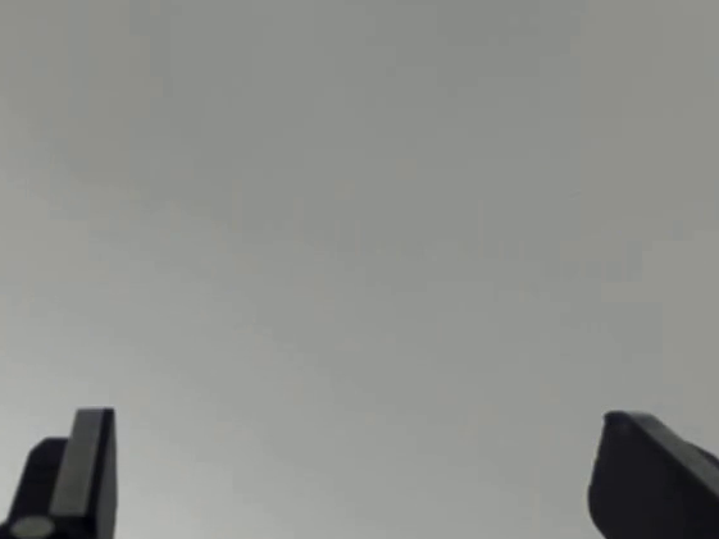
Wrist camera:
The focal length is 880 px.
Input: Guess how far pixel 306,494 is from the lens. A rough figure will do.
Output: 398 millimetres.
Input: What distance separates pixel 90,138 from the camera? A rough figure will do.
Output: 366 millimetres.
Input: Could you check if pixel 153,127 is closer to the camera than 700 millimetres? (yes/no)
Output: Yes.
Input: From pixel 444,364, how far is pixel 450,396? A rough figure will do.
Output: 15 millimetres.
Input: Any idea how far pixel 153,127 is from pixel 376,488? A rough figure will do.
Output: 188 millimetres.
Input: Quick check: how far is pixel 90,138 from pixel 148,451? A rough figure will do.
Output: 144 millimetres.
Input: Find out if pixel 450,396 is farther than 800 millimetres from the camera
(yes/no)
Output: No.
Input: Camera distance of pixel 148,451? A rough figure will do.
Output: 390 millimetres.
